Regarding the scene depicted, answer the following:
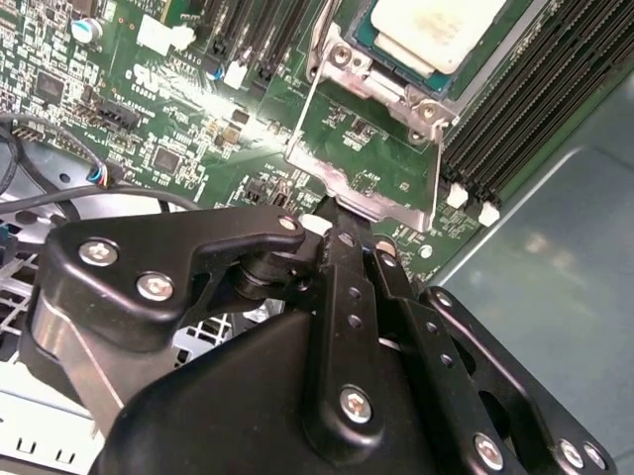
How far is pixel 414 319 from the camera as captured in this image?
9.5cm

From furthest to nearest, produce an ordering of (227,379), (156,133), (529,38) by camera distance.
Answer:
(156,133)
(529,38)
(227,379)

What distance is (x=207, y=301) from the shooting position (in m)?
0.099

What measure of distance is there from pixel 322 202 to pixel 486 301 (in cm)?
10.5

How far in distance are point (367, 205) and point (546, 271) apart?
0.098 metres

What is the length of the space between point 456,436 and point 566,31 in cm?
17.2

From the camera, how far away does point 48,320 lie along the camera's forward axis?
0.068 metres

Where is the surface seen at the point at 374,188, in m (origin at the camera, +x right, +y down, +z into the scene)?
(0.031, -0.024, 0.204)

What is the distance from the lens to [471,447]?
6.4cm

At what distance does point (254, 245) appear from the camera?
0.101 metres

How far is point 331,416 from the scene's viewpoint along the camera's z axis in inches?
2.29

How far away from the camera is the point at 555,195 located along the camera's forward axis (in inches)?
7.16

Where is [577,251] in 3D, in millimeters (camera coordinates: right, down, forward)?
(114, 7, 169)

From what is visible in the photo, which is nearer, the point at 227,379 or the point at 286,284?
the point at 227,379

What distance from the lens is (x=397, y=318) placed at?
3.91 inches

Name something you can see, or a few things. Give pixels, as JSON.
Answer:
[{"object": "cpu cover", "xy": [322, 171]}]

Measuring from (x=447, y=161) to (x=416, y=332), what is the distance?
121 millimetres

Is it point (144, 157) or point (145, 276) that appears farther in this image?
point (144, 157)
